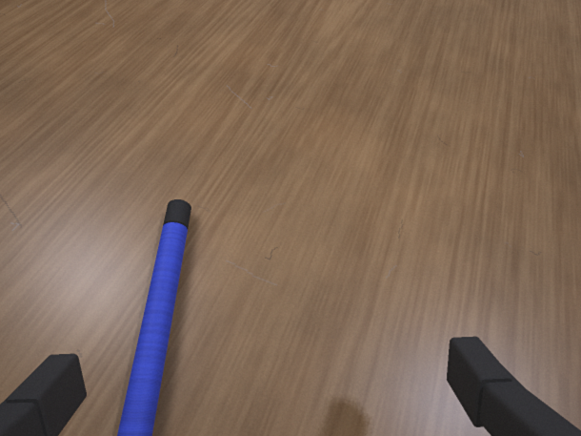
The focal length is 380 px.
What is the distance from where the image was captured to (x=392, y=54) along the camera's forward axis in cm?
29.0

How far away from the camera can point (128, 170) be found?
0.212 m

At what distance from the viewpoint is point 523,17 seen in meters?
0.334

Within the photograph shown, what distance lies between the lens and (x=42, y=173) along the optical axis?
0.207 metres

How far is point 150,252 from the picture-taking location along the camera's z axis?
0.183 meters

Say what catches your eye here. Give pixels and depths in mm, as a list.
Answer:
- marker (154, 334): 150 mm

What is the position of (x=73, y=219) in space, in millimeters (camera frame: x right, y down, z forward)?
(-109, 1, 191)

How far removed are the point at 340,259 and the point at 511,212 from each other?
0.338 feet

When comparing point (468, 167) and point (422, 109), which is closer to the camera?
point (468, 167)

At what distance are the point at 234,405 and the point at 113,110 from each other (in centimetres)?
19.0

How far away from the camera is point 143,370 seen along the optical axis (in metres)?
0.141

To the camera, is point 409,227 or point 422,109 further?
point 422,109

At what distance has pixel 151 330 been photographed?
0.150m

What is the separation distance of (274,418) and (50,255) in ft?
0.418

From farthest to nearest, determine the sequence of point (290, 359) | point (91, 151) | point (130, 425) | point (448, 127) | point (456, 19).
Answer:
point (456, 19), point (448, 127), point (91, 151), point (290, 359), point (130, 425)

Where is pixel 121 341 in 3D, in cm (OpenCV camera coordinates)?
(-7.1, 5.1, 15.9)

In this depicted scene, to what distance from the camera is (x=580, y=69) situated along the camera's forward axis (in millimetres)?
292

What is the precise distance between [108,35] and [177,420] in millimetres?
271
